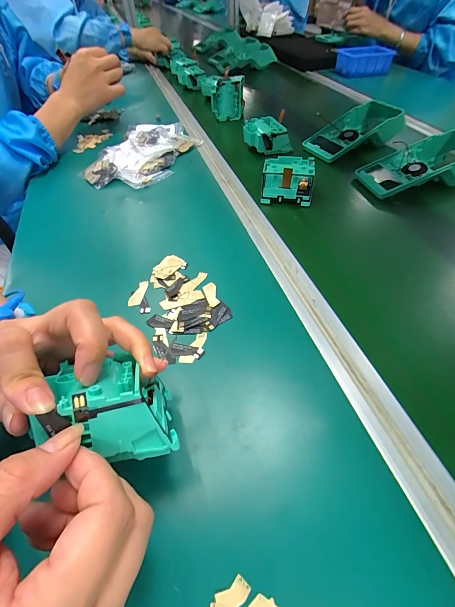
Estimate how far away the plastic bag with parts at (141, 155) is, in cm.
54.5
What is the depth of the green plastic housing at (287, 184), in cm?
43.9
